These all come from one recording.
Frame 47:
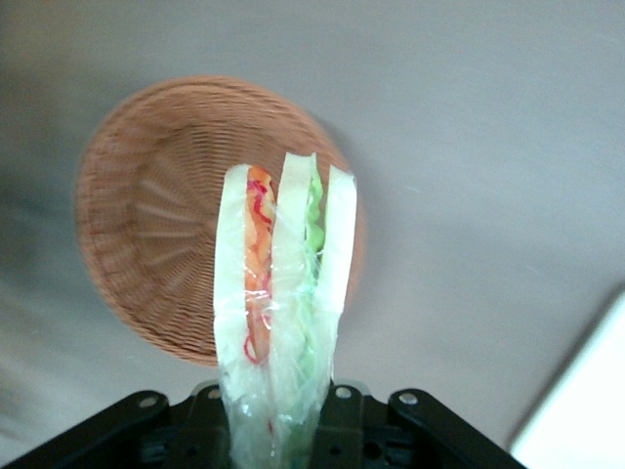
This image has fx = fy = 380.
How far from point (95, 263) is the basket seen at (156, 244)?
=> 64 mm
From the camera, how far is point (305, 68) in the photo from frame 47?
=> 370 mm
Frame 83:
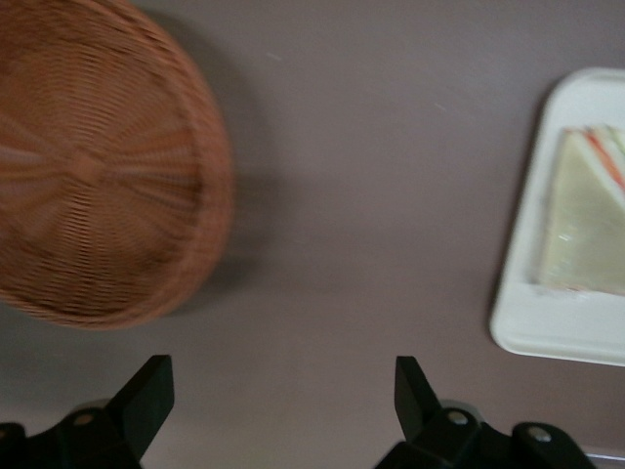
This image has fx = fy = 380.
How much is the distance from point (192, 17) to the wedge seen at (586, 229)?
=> 398 mm
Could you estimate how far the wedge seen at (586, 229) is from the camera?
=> 344 mm
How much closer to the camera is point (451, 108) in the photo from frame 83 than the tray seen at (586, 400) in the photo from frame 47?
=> 90 mm
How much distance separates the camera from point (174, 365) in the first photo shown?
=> 488 mm
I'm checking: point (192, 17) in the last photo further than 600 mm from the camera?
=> Nope
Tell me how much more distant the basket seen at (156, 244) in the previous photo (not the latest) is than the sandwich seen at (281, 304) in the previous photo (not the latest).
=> 321 mm
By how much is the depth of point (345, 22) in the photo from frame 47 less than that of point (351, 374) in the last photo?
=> 58 mm
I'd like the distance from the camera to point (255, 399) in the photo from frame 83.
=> 433 mm
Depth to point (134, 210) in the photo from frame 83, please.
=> 365 mm
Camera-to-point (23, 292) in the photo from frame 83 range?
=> 361 mm
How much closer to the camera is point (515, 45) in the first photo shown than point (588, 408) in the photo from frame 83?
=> 61 mm
